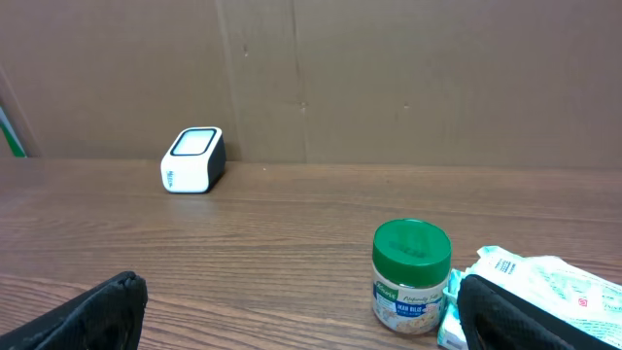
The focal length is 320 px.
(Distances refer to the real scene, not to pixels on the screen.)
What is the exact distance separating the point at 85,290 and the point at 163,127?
0.436 m

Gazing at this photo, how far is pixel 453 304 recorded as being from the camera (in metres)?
0.266

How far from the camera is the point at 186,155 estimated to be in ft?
1.847

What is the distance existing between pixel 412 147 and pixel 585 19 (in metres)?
0.303

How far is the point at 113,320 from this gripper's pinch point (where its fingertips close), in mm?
52

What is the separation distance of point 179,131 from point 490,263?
0.653 metres

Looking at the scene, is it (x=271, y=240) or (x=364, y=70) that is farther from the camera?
(x=364, y=70)

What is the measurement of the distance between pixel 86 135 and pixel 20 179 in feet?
0.548

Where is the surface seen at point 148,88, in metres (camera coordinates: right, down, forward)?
(-0.350, -0.185, 0.685)

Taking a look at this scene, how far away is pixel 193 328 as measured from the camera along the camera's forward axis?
12.01 inches

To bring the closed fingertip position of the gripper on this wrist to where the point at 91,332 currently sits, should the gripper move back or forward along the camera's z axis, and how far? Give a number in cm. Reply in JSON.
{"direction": "back", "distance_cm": 2.2}

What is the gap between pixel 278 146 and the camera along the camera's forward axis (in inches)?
26.09

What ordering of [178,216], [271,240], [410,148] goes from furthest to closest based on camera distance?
[410,148] > [178,216] > [271,240]

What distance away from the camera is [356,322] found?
29.7cm

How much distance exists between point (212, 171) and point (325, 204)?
0.224m

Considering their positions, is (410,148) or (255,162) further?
(255,162)

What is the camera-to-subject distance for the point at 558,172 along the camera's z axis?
53.0 cm

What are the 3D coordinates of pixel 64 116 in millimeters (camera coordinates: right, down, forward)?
(-615, -145, 789)

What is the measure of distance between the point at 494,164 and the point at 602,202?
16.2 cm

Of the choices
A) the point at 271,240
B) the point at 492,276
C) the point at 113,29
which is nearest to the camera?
the point at 492,276

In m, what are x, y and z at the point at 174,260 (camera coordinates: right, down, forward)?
(-0.171, 0.111, 0.402)

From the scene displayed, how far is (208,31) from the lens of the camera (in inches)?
23.39

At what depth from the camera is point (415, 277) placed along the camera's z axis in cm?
24.8

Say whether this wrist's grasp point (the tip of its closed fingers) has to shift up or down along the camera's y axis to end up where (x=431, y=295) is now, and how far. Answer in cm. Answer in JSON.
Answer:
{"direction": "down", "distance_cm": 6.4}

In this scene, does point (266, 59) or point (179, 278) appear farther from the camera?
point (266, 59)

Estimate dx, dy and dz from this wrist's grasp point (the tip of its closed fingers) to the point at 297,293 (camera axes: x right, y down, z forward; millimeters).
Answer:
(-11, 92, 240)

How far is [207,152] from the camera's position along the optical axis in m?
0.565
